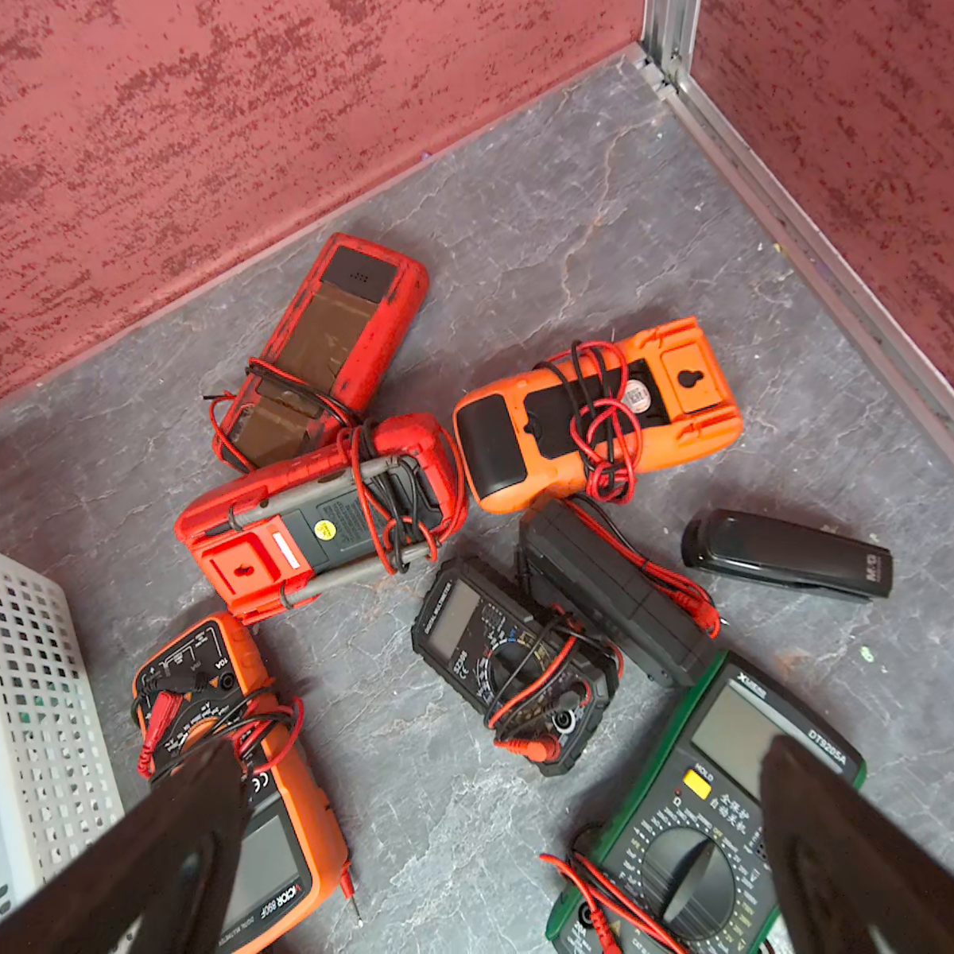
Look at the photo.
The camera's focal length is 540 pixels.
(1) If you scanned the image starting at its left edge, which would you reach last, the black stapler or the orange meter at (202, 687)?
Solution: The black stapler.
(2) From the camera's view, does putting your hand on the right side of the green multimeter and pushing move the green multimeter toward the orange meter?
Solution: Yes.
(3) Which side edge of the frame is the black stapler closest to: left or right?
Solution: Right.
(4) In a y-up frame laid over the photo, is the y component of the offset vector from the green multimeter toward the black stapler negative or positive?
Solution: Positive.
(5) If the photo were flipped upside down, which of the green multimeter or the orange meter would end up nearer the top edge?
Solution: The green multimeter.
